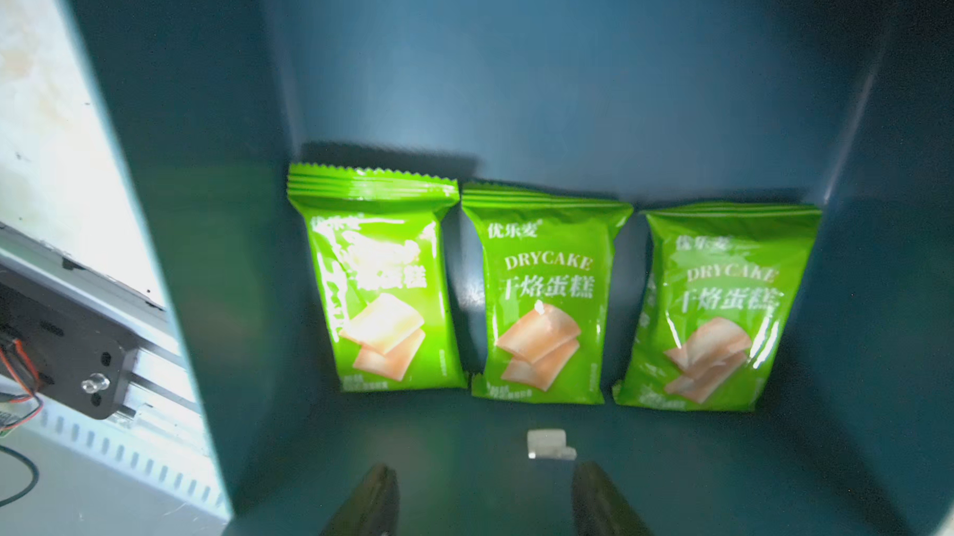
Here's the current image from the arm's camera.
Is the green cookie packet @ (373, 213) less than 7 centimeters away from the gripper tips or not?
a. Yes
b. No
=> b
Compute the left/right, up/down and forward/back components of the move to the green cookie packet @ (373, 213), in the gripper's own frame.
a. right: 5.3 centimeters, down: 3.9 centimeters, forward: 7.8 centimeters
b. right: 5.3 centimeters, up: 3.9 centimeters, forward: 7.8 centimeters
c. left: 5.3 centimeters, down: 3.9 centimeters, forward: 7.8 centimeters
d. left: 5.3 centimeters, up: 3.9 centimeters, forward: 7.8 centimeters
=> d
